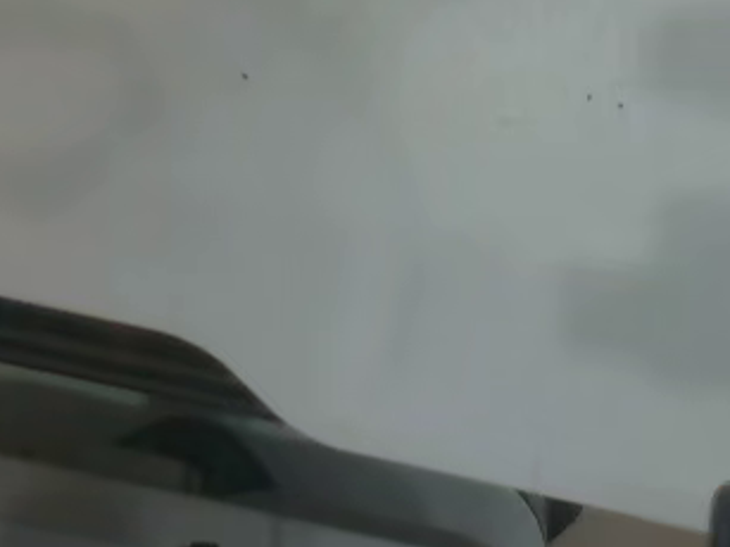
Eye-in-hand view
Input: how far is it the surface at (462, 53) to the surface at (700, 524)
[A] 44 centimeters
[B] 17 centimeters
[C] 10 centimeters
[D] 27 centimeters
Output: [B]
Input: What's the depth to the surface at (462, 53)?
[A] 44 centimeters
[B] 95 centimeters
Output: [A]
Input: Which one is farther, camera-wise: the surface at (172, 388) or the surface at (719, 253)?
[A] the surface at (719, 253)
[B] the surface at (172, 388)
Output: [B]
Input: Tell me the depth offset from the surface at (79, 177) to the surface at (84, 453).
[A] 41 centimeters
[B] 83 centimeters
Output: [A]
